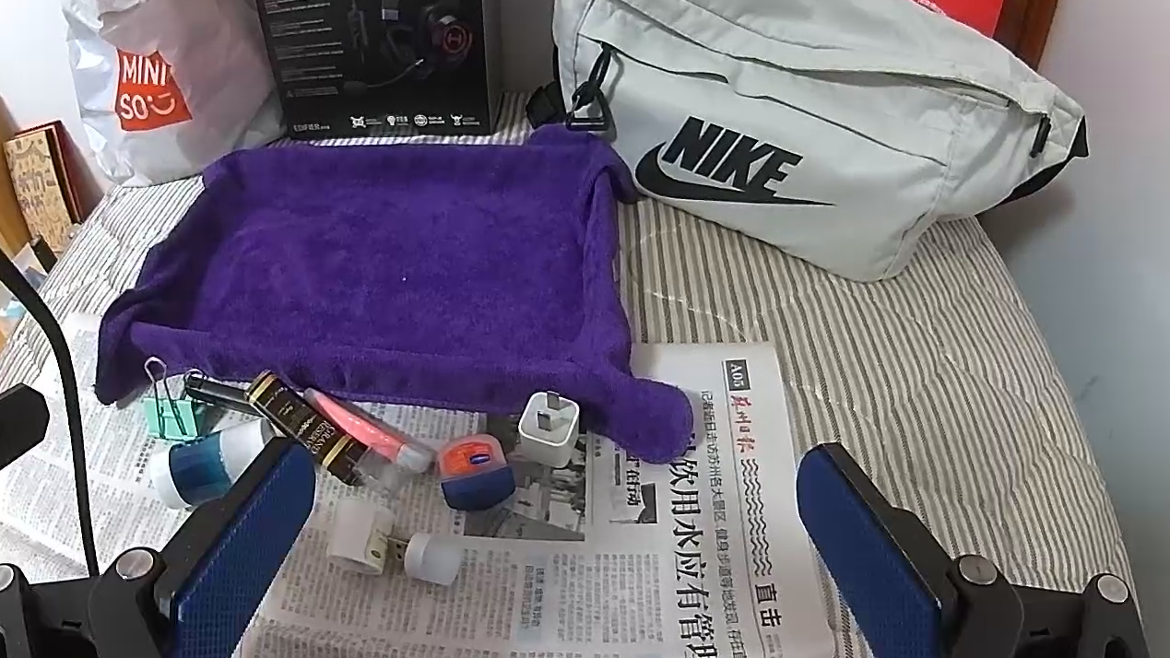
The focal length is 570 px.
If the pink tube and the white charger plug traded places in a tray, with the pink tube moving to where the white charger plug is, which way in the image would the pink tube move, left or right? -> right
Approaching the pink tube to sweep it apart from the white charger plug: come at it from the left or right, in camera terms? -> right
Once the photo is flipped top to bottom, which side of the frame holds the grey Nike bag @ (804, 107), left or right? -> right
